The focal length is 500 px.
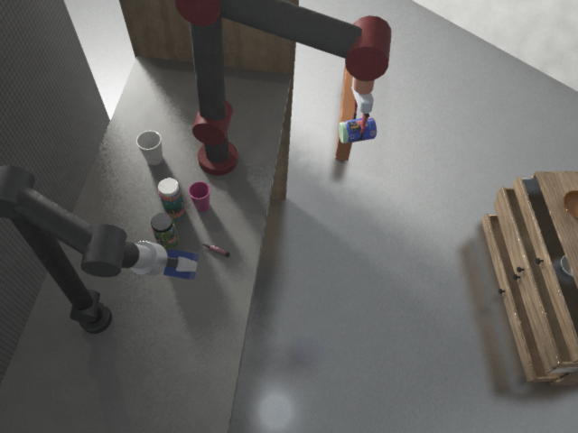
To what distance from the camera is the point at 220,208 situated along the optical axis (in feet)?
5.30

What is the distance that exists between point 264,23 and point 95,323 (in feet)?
2.96

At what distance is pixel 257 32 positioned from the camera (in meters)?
1.80

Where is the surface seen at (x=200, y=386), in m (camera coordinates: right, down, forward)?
(-0.234, 0.452, 1.327)

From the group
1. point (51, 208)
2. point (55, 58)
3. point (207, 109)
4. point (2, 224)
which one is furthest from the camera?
point (55, 58)

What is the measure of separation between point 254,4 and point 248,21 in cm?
3.9

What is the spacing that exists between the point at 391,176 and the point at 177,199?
1.63 meters

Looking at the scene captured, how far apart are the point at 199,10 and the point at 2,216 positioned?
0.62 meters

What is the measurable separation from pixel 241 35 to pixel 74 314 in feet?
3.69

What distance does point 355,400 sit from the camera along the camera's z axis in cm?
219.0

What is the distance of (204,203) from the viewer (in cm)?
155.8

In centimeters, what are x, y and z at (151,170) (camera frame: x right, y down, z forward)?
(-46.3, -15.3, 168.2)

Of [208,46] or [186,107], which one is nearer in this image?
[208,46]

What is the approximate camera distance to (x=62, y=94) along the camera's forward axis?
1.89 m

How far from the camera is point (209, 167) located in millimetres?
1657

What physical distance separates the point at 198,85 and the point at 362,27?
478 mm

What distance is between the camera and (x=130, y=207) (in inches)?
63.22

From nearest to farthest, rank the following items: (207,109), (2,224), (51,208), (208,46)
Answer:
(51,208), (208,46), (207,109), (2,224)

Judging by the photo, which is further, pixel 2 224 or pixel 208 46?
pixel 2 224

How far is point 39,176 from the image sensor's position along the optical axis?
1798 millimetres

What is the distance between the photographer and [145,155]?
1.64m

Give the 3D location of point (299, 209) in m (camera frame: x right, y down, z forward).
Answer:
(0.056, -0.036, 2.690)
